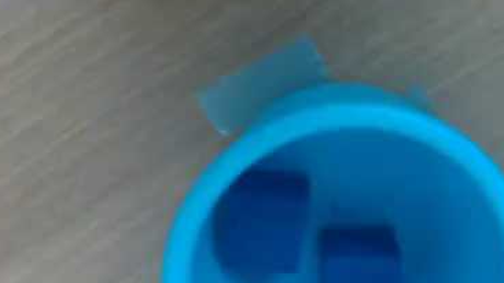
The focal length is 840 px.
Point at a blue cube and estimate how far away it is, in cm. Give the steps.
Location: (359, 258)
Edges: (320, 279), (401, 279)
Size in the image = 401 - 320 = 81 px
Actual size ≈ 2.6 cm
Depth = focal length * actual size / size in the image = 840 * 2.6 / 81 = 27.0 cm
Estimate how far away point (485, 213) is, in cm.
24.2
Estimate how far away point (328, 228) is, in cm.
29.2
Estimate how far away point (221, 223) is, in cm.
26.7
